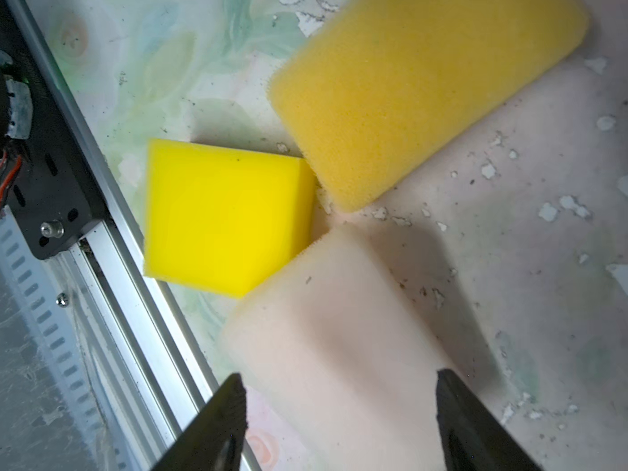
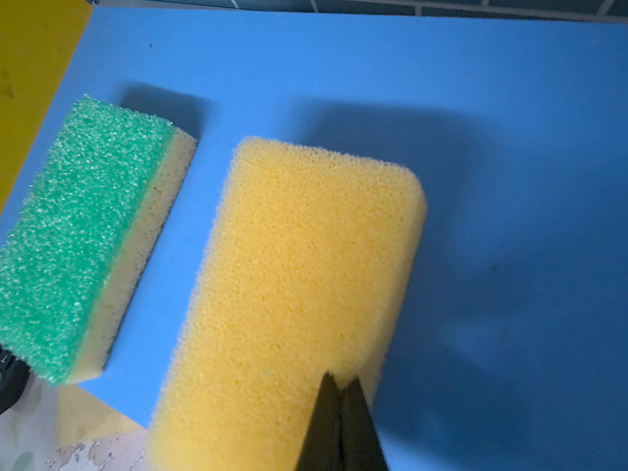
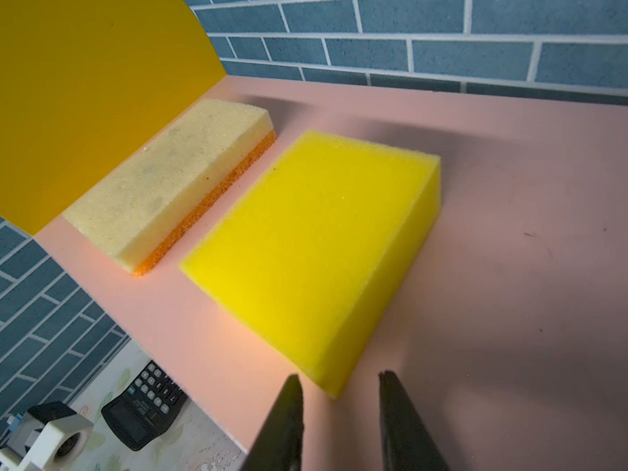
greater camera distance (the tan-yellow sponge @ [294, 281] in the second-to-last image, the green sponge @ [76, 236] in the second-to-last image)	green sponge
